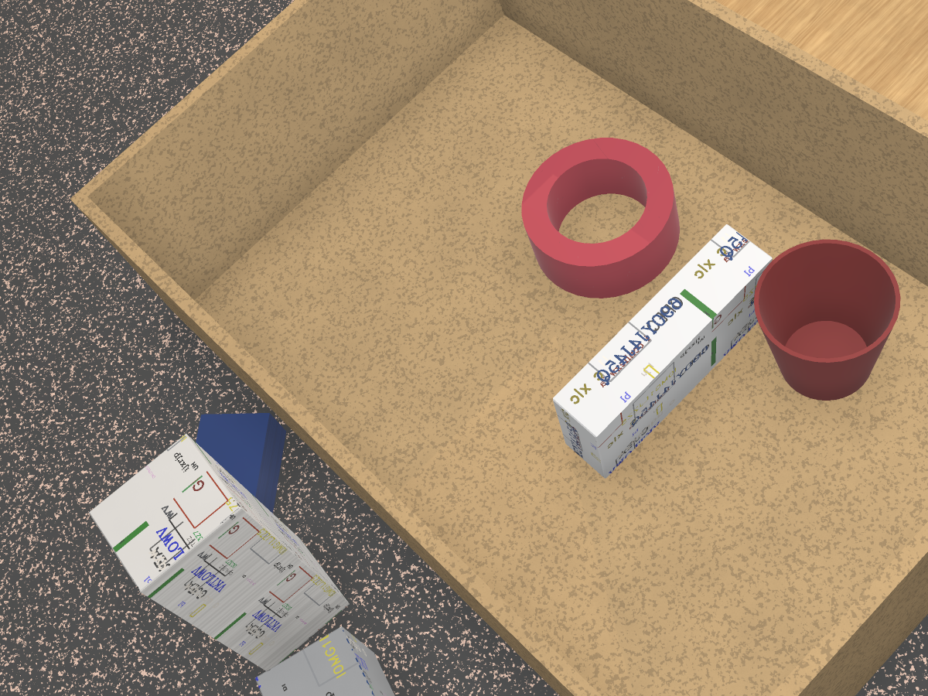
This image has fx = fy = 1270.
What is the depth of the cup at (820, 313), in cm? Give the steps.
True span ≈ 10.4 cm
Edges: (786, 381), (855, 244)
Apparent span = √((855 - 786)² + (381 - 244)²) = 153 px
Distance = focal length · true span / apparent span = 1270 · 10.4 / 153 = 86.3 cm
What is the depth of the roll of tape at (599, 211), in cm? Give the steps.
True span ≈ 12.4 cm
Edges: (580, 141), (623, 294)
Apparent span = √((623 - 580)² + (294 - 141)²) = 159 px
Distance = focal length · true span / apparent span = 1270 · 12.4 / 159 = 99.0 cm
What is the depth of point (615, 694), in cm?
82.9
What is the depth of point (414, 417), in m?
0.959
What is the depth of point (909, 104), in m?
1.870
